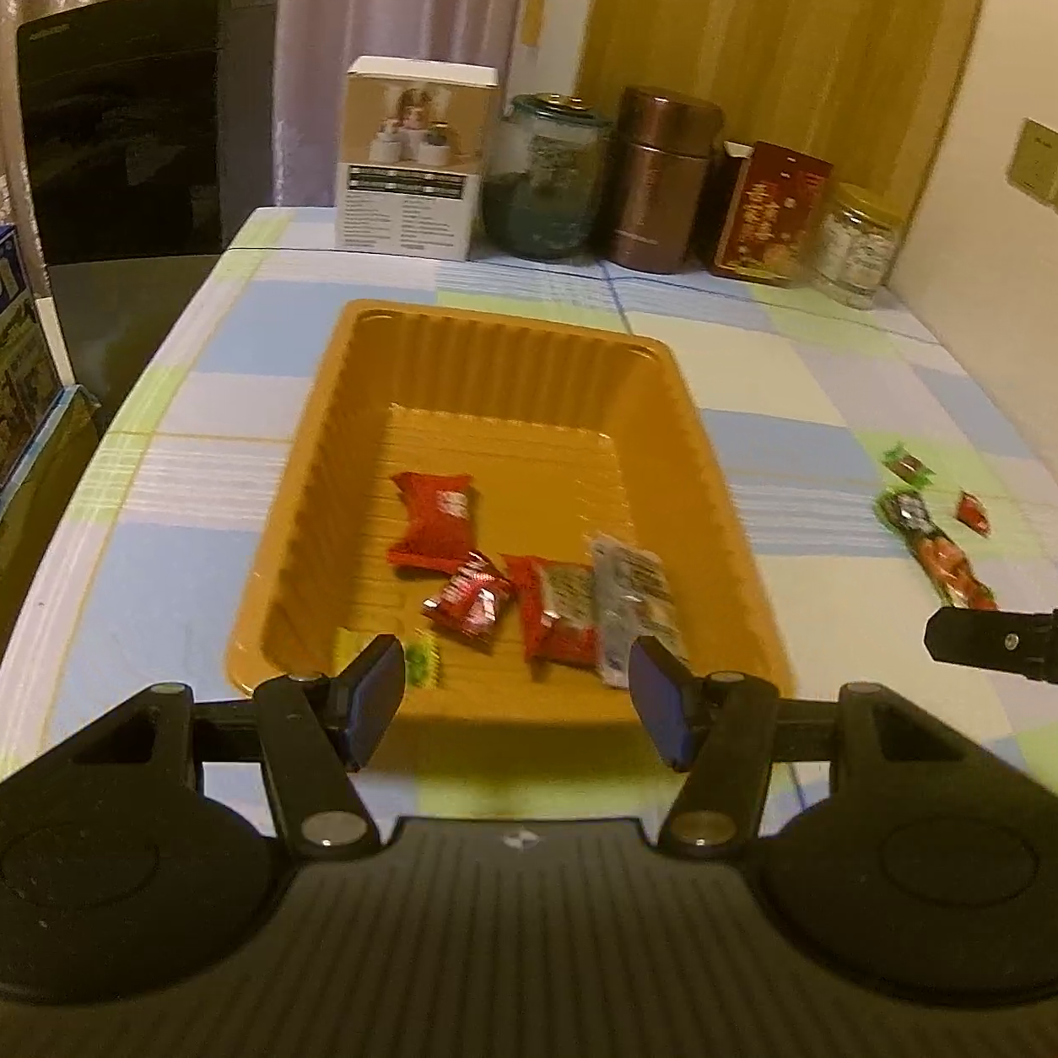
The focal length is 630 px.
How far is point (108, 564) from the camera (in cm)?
28.1
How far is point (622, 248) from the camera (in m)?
0.63
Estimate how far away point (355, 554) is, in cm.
31.3
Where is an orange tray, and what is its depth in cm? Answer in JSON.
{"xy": [575, 431], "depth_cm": 42.4}
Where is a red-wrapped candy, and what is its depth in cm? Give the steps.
Position in the image: (439, 537)
Endpoints: (429, 569), (434, 475)
Size in the image = √((434 − 429)² + (569 − 475)²) = 94 px
Physical size ≈ 5.0 cm
Distance from the camera = focal length × physical size ÷ size in the image = 630 × 5.0 ÷ 94 = 33.5 cm
